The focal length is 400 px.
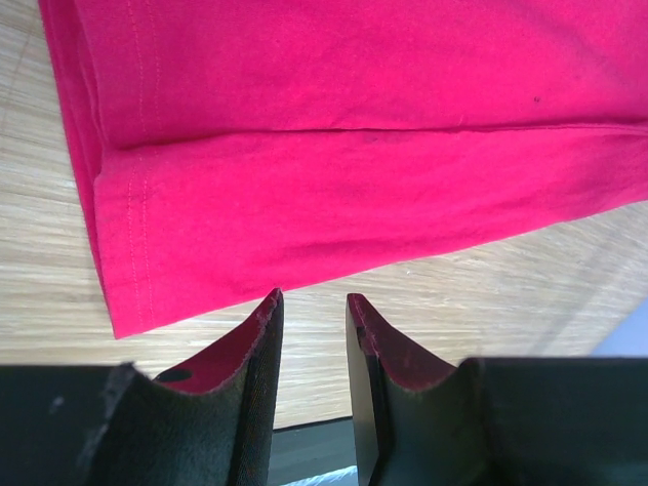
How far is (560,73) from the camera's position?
0.865ft

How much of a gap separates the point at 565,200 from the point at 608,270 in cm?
25.6

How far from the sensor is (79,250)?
18.9 centimetres

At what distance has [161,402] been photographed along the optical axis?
0.040 meters

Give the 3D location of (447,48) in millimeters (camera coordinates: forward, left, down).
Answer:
(213, -66, -103)

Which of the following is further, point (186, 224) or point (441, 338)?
point (441, 338)

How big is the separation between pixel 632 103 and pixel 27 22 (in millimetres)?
395

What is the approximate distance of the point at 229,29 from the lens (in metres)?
0.162

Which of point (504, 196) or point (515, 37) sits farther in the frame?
point (504, 196)

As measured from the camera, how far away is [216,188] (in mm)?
202

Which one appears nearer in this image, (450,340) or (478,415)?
(478,415)

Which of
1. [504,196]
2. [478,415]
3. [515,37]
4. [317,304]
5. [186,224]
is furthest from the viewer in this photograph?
[504,196]

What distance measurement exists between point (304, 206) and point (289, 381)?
0.176 metres

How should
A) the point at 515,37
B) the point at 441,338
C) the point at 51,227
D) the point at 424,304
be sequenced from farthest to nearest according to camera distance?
1. the point at 441,338
2. the point at 424,304
3. the point at 515,37
4. the point at 51,227

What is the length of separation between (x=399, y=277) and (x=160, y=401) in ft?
0.965

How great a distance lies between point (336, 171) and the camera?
23.0 centimetres

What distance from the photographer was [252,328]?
102mm

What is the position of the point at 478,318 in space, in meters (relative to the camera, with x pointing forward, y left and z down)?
(0.438, -0.169, 0.083)

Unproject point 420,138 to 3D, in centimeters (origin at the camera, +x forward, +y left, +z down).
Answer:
(24.3, -5.9, -6.3)

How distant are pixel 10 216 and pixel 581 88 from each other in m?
0.348

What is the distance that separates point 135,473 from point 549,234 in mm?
437

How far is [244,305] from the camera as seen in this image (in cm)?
26.1

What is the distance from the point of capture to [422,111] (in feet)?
0.757
